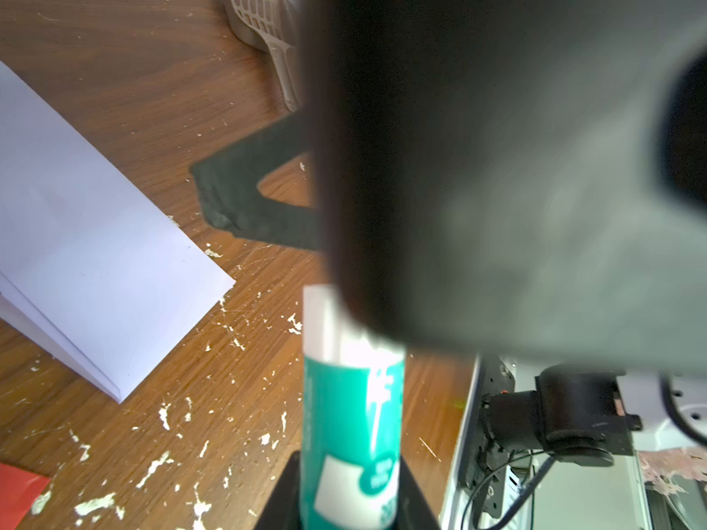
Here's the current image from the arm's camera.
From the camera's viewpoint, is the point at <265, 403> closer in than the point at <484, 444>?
Yes.
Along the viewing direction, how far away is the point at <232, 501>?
18.5 cm.
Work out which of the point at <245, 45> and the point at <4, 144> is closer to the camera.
The point at <4, 144>.
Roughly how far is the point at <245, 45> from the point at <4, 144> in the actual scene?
26.3 cm.
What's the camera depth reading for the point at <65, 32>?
23.8 cm.
